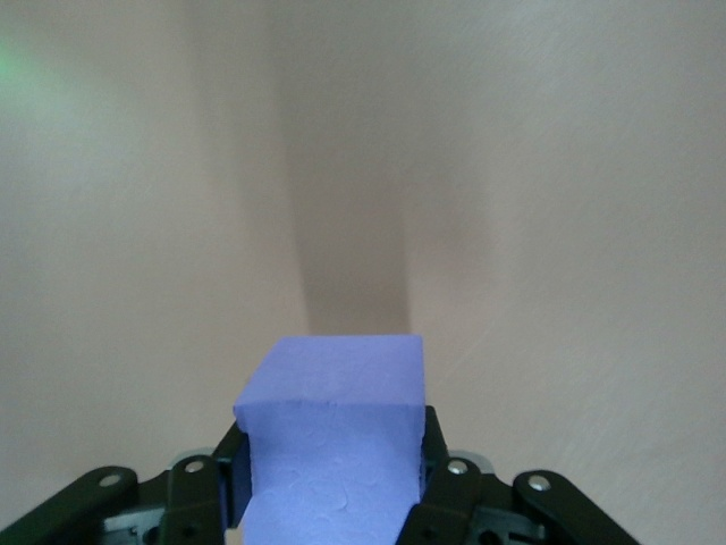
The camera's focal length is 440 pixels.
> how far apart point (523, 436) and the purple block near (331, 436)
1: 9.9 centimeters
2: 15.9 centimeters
2
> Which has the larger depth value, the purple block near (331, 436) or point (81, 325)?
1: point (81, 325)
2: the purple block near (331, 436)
1
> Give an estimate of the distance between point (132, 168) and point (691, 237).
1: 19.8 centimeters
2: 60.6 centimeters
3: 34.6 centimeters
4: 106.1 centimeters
3
